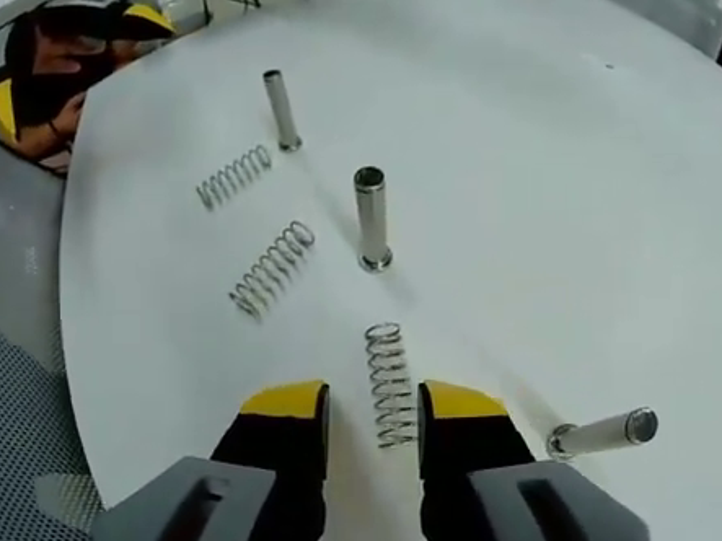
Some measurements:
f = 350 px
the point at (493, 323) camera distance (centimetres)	14.8
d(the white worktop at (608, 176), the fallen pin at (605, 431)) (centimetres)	18.4
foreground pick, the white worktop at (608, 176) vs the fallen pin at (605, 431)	fallen pin
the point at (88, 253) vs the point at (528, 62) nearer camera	point at (88, 253)
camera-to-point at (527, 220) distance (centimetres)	17.6
